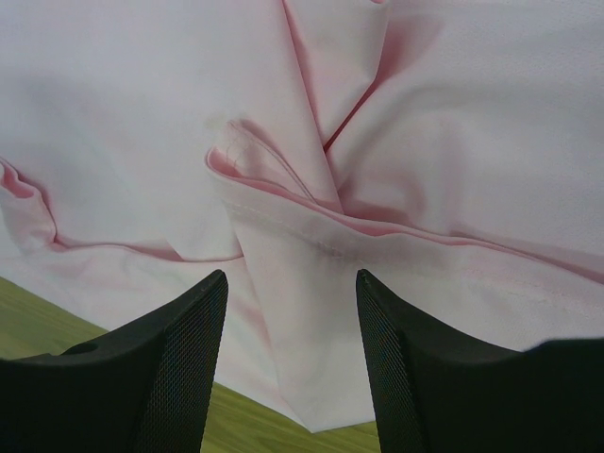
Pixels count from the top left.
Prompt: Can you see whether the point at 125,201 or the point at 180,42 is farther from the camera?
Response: the point at 125,201

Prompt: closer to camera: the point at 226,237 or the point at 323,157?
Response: the point at 323,157

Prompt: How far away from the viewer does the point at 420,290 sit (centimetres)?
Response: 18.9 centimetres

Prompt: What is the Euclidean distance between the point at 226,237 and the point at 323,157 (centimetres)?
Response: 8.4 centimetres

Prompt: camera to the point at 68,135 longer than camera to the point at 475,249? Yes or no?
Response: yes

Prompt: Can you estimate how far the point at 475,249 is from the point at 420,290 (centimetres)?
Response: 3.4 centimetres

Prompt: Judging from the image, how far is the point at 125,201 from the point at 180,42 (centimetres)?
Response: 11.1 centimetres

